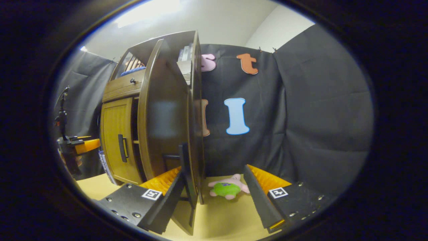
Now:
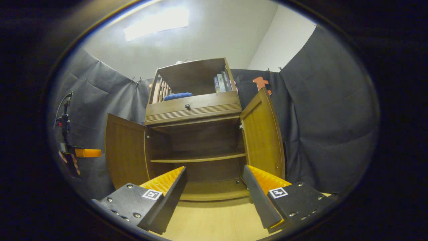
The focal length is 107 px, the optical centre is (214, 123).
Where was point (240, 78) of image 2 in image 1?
[221, 53]
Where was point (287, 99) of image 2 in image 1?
[277, 83]
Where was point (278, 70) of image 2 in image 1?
[272, 51]
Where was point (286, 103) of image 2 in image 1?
[275, 86]
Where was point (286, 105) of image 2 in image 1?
[274, 89]
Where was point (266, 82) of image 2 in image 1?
[253, 60]
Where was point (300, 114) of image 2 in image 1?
[291, 101]
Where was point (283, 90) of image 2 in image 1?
[274, 71]
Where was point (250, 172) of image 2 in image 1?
on the gripper
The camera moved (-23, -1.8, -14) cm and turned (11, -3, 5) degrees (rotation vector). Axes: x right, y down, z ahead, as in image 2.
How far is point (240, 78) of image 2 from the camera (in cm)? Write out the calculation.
Same point in image 1: (221, 53)
Lens distortion: too large to triangulate
Depth ≈ 108.6 cm
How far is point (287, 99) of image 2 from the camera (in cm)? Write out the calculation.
Same point in image 1: (277, 83)
Lens distortion: too large to triangulate
Depth ≈ 97.5 cm
